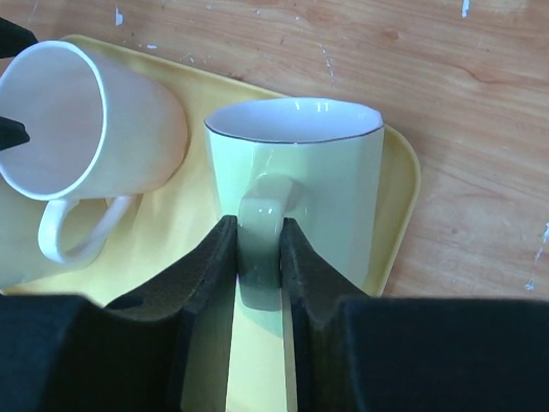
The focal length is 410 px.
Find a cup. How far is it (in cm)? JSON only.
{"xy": [107, 128], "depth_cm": 20.8}
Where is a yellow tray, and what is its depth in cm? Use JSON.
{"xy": [172, 219], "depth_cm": 29.5}
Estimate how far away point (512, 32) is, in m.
0.230
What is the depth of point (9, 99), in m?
0.238
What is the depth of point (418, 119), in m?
0.245
